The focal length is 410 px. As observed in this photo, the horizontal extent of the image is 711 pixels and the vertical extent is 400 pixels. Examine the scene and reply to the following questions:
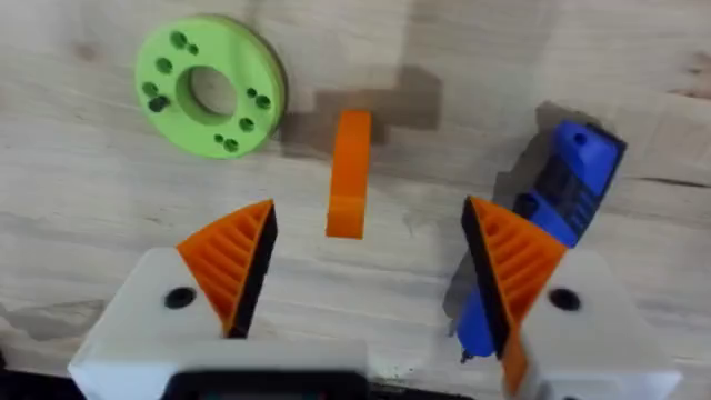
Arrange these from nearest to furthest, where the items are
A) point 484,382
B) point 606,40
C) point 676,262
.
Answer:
point 606,40
point 676,262
point 484,382

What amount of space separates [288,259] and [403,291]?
103 mm

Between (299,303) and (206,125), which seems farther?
(299,303)

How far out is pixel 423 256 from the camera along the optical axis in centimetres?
33.0

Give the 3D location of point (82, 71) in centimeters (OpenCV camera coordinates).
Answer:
(-18.2, -8.0, 26.5)

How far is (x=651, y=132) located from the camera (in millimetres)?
268

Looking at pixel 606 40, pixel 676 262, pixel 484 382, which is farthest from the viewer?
pixel 484 382

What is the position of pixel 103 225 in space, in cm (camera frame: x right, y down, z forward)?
(-20.9, 2.5, 33.0)

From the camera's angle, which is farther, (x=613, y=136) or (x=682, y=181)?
(x=682, y=181)

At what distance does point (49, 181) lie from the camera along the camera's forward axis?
311mm

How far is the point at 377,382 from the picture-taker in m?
0.420

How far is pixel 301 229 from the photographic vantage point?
12.68 inches

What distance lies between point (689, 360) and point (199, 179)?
0.465 metres

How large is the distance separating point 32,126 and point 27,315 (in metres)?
0.216

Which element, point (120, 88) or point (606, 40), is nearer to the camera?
point (606, 40)

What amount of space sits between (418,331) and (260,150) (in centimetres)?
22.0

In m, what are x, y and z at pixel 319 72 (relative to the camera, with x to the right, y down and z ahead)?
(-0.026, -0.077, 0.258)

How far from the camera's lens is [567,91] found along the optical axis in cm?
25.7

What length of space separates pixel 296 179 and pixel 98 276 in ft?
0.696

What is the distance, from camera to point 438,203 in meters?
0.304

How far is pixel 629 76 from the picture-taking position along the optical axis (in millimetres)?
250

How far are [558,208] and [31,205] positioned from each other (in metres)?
0.393

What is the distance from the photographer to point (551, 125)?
268mm
